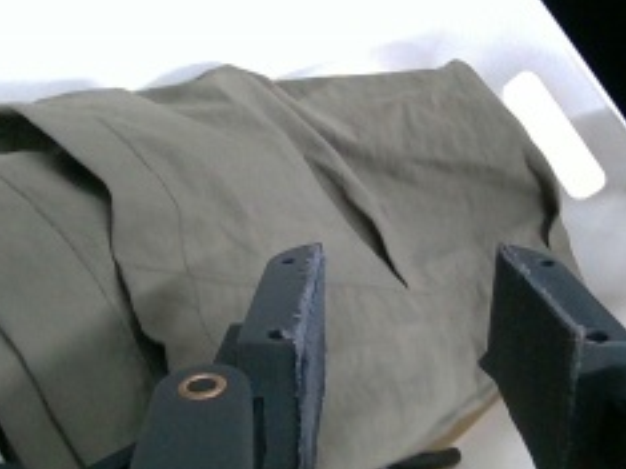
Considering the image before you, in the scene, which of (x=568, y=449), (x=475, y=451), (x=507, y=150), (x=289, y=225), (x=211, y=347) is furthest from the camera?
(x=507, y=150)

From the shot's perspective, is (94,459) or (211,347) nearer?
(94,459)

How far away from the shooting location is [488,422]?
0.235 meters

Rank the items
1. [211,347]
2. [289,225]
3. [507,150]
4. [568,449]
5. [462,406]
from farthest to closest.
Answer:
[507,150]
[462,406]
[289,225]
[211,347]
[568,449]

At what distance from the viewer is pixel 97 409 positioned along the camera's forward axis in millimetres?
80

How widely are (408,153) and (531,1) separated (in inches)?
3.94

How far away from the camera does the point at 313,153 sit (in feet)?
0.722

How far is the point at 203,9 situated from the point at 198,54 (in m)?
0.019

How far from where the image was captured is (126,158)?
0.406 ft

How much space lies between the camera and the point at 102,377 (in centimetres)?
8.3

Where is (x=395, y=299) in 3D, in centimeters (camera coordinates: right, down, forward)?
(2.7, 2.1, 18.6)

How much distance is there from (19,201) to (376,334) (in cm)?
10.3

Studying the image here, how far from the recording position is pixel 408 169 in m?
0.249

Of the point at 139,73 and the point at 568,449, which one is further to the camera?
the point at 139,73

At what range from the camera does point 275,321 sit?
7.8 cm

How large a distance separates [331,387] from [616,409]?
0.082 m

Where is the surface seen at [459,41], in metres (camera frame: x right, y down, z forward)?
(0.076, -0.100, 0.296)

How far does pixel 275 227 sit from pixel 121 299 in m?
0.072

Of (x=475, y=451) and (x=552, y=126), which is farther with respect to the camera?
(x=552, y=126)

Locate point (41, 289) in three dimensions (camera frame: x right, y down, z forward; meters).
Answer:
(-0.040, 0.008, 0.087)

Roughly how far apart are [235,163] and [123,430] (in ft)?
0.316

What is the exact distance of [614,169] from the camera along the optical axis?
0.873 feet

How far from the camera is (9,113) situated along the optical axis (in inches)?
5.00
